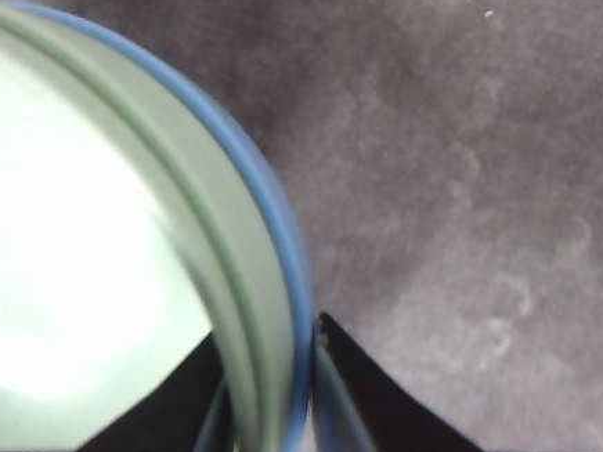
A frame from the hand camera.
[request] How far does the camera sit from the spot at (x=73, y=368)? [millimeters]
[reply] approximately 157 mm
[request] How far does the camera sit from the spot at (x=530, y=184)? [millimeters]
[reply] approximately 167 mm
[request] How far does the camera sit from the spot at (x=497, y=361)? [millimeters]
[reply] approximately 175 mm
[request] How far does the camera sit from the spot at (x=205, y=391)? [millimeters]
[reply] approximately 96 mm
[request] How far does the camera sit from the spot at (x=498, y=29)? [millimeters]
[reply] approximately 163 mm
